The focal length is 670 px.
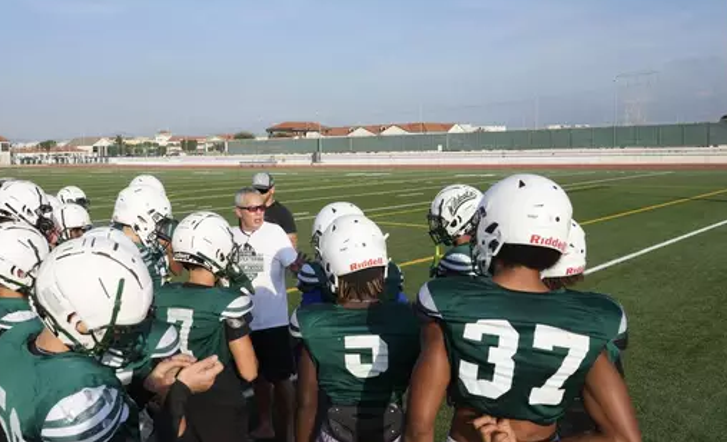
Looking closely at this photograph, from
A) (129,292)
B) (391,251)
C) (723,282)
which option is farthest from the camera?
(391,251)

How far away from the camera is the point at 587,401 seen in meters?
2.48

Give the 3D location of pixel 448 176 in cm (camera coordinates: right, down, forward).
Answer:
(468, -244, 3702)

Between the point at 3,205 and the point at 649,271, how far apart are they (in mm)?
9577

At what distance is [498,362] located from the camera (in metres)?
2.40

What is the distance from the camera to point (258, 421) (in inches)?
213

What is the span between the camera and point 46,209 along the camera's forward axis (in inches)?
232

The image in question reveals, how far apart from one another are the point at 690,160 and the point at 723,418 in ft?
143

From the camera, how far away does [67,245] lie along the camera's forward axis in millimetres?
2225

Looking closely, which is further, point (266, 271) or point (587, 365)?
point (266, 271)

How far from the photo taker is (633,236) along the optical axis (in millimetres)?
14629

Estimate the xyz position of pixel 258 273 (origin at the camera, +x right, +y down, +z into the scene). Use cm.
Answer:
(-85, 43, 534)

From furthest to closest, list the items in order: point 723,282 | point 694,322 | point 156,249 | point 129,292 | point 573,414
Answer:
point 723,282, point 694,322, point 156,249, point 573,414, point 129,292

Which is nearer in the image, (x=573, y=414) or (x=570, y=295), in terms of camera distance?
(x=570, y=295)

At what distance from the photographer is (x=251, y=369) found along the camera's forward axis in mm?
3582

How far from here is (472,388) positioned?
2.45m

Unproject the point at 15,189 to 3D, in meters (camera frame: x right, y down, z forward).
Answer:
(-3.09, -0.28, 5.79)

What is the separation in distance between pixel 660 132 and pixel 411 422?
5590 centimetres

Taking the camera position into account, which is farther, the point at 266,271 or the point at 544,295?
the point at 266,271

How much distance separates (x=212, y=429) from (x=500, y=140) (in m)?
59.7

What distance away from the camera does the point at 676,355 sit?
6981 mm

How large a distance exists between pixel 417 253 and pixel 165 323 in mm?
10209

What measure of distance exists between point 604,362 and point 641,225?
15.1m
